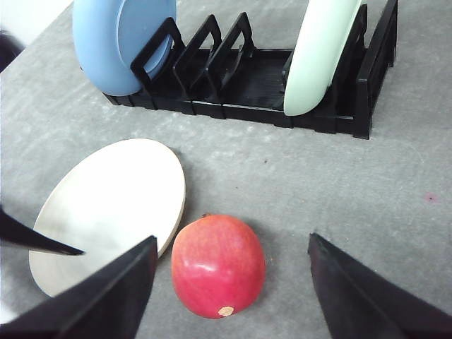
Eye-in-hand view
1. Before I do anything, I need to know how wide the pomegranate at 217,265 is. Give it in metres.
0.074 metres
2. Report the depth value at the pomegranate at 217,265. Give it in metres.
0.229 metres
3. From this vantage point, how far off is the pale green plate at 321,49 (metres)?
0.230 metres
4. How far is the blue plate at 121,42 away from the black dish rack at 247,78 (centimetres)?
16.2 centimetres
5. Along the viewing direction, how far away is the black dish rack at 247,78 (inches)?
16.8 inches
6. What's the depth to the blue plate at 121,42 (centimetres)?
38.4 centimetres
